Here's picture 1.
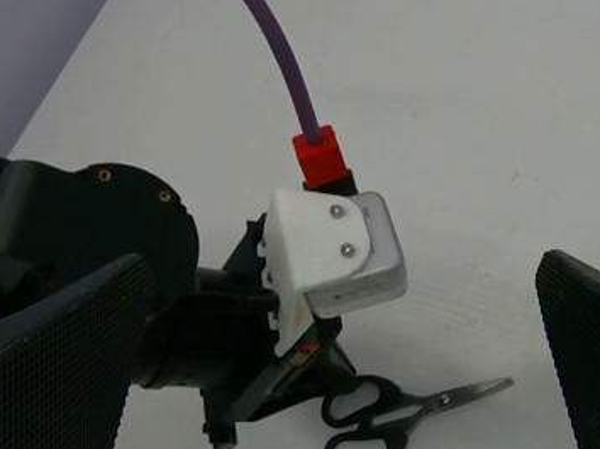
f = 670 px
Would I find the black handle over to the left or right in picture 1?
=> Right.
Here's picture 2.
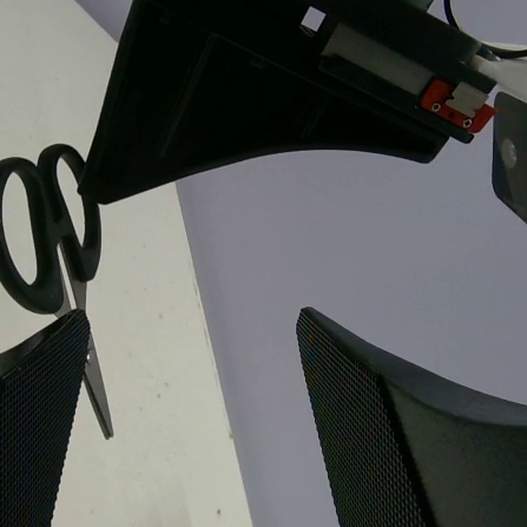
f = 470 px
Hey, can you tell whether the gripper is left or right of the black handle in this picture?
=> Right.
